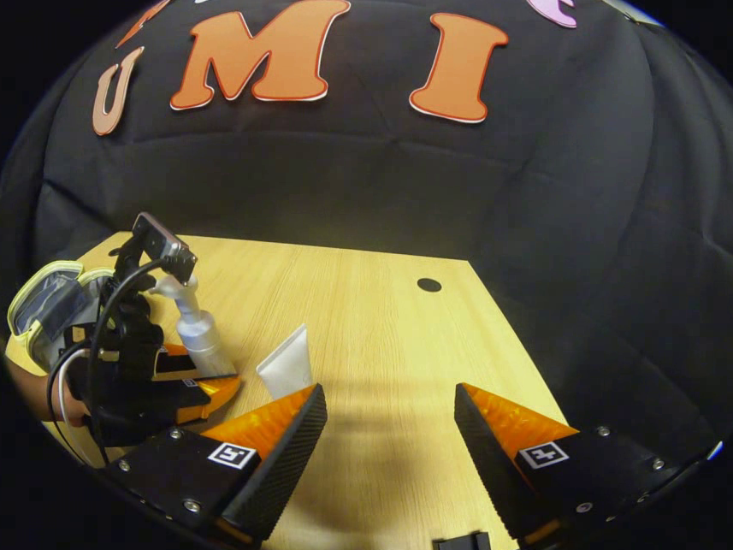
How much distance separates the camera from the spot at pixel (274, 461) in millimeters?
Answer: 71 millimeters
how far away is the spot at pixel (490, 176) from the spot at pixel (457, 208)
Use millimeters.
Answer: 111 millimeters
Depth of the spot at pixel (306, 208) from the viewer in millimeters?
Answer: 574 millimeters
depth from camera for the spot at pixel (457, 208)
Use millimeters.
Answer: 566 millimeters
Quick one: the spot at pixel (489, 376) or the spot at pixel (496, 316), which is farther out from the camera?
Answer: The spot at pixel (496, 316)
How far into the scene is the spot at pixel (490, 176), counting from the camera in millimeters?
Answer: 505 millimeters
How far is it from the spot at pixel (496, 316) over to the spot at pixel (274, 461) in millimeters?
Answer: 501 millimeters
